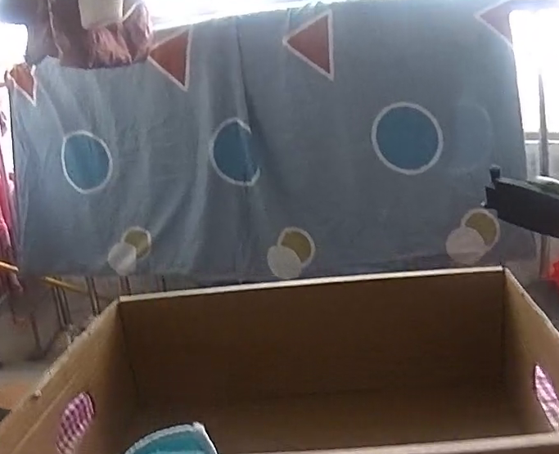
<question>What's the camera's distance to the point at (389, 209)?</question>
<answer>The point at (389, 209) appears at a camera distance of 179.1cm.</answer>
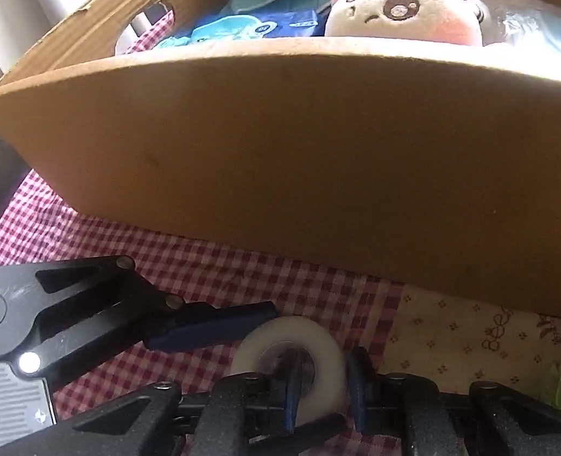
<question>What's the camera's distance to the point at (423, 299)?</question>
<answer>The point at (423, 299) appears at a camera distance of 16.0cm.</answer>
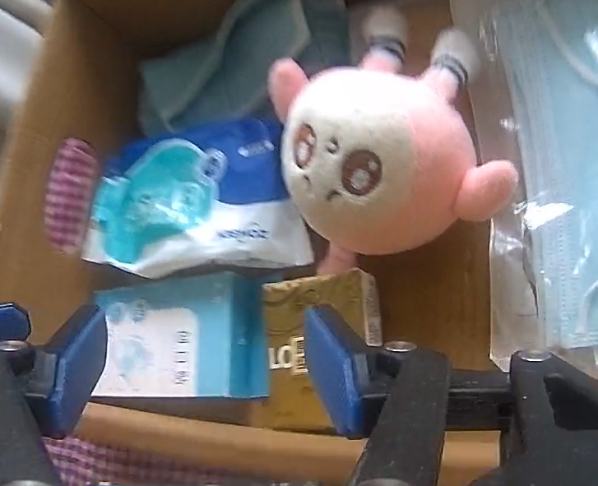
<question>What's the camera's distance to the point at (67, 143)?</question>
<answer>The point at (67, 143) appears at a camera distance of 35.6cm.</answer>
